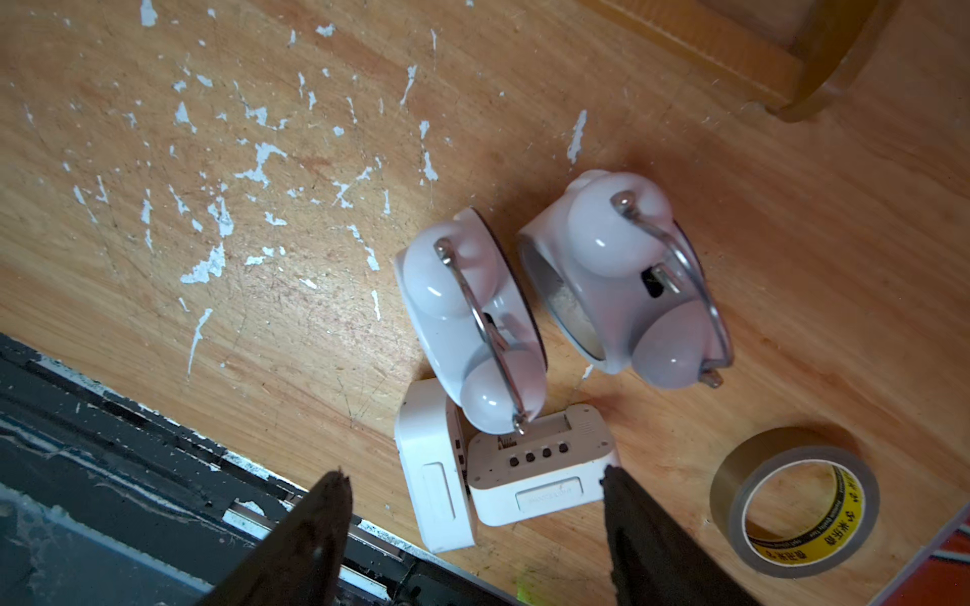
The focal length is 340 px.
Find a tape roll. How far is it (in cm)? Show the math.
Location: (806, 554)
Edge pixels: (749, 565), (833, 444)
Size in the image = √((833 - 749)² + (565 - 444)²) = 147 px
Actual size ≈ 9.9 cm
Distance = focal length × actual size / size in the image = 340 × 9.9 / 147 = 22.9 cm
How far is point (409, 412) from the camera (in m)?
0.192
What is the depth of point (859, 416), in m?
0.236
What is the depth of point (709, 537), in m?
0.261
